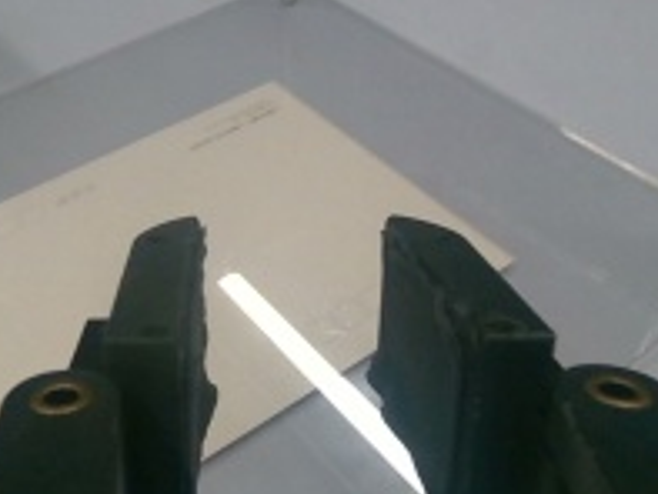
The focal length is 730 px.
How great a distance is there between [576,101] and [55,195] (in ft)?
0.686

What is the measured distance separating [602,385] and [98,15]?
1.117 feet

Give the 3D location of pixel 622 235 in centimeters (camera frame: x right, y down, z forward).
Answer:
(9.5, -0.4, 25.4)

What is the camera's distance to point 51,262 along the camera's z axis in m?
0.237

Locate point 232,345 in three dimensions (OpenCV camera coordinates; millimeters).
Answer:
(-30, 30, 217)

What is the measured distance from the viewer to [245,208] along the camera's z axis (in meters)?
0.258

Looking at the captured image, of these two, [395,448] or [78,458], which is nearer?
[78,458]

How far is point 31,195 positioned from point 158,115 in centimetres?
6.5

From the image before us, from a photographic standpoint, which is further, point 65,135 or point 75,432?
point 65,135

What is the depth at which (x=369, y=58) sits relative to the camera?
327 mm

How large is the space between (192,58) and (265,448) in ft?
0.647

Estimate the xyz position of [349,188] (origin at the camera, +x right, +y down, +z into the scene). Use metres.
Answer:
(0.006, -0.021, 0.267)

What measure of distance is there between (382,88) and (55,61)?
0.497 feet

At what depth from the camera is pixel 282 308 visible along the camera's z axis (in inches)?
8.95

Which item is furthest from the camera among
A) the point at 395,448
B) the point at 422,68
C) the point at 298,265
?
the point at 422,68

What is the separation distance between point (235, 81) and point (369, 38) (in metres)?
0.069

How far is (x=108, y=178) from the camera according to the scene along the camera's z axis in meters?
0.267

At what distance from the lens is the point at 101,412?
0.217 ft

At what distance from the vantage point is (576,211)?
0.261 meters

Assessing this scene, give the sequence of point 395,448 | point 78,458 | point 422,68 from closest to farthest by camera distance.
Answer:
point 78,458, point 395,448, point 422,68

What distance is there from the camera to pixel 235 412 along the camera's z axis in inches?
7.96

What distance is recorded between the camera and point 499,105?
0.304 meters

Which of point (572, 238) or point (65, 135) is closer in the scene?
point (572, 238)
